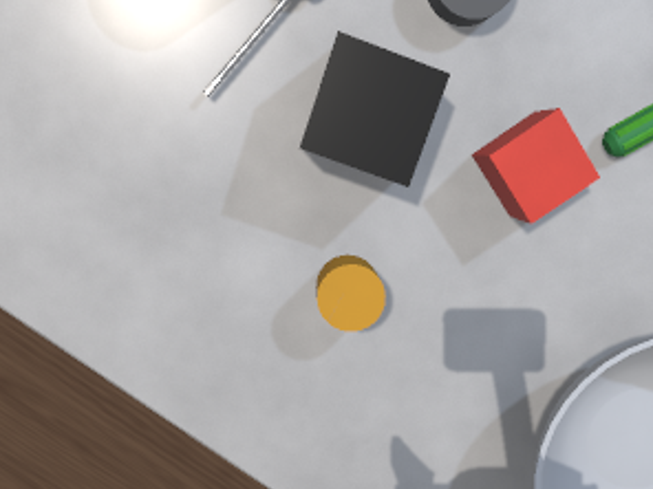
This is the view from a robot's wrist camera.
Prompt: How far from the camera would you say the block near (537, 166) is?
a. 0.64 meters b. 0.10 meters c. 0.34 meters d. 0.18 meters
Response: c

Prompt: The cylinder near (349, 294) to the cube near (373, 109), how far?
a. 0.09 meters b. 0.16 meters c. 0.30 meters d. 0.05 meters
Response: a

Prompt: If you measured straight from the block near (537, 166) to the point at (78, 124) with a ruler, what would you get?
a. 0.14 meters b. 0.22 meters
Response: b

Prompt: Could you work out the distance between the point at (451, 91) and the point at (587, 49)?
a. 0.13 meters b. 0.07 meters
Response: b

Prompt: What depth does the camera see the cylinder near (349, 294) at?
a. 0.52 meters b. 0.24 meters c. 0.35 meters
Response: c

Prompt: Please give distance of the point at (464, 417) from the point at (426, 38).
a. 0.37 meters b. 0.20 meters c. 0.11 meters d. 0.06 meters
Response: b

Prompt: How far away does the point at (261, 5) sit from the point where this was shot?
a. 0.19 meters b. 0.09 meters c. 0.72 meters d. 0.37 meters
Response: d

